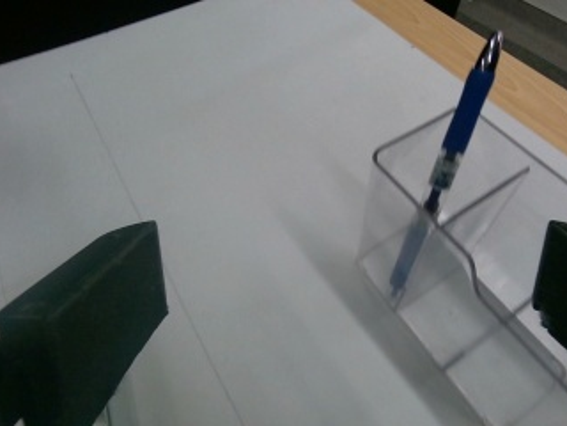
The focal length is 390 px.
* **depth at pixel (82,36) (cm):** 45.7
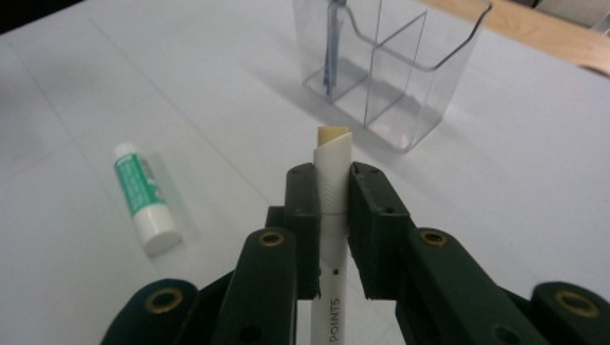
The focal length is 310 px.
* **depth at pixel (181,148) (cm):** 28.0
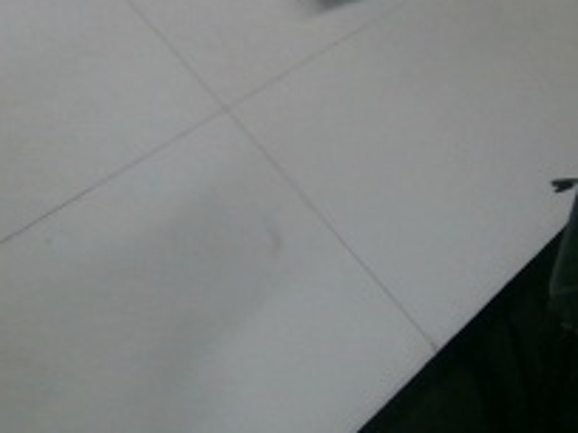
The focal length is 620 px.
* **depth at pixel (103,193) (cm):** 18.9
